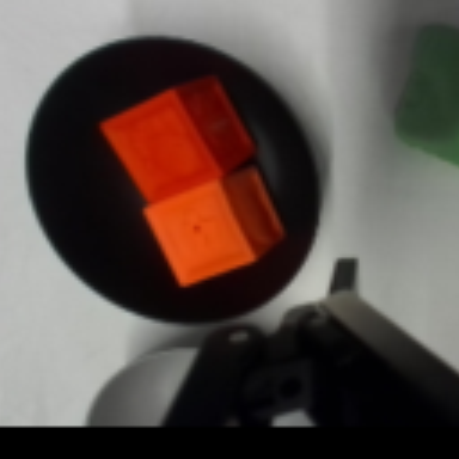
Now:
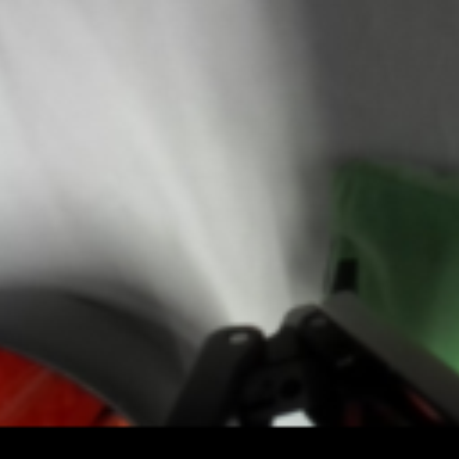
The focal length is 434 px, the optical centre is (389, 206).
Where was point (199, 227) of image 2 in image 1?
[326, 55]
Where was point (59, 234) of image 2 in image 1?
[238, 44]
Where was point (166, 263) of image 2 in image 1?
[300, 75]
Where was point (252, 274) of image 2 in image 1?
[352, 92]
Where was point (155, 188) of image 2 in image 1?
[305, 24]
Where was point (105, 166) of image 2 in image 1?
[278, 4]
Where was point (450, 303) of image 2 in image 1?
out of view
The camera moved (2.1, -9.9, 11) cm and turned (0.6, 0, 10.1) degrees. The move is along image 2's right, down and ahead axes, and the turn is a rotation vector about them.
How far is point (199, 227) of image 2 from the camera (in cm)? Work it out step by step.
Same point in image 1: (326, 55)
Lens distortion: small
Corrected for the turn = (326, 55) rotated by (-0.6, 0, -10.1) degrees = (301, 73)
Disparity in y = 73 - 227 = -154 px
Pixels from centre = 73 - 206 = -133 px
Depth = (focal length * move down - pixels from centre * move ahead) / disparity = (434 * (-9.9) - (-133) * 11) / (-154) = (-4296.6 - (-1463)) / (-154) = -2833.6 / (-154) = 18.4 cm
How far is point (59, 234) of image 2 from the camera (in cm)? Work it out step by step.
Same point in image 1: (238, 44)
Lens distortion: small
Corrected for the turn = (238, 44) rotated by (-0.6, 0, -10.1) degrees = (213, 78)
Disparity in y = 78 - 234 = -156 px
Pixels from centre = 78 - 206 = -128 px
Depth = (focal length * move down - pixels from centre * move ahead) / disparity = (434 * (-9.9) - (-128) * 11) / (-156) = (-4296.6 - (-1408)) / (-156) = -2888.6 / (-156) = 18.5 cm
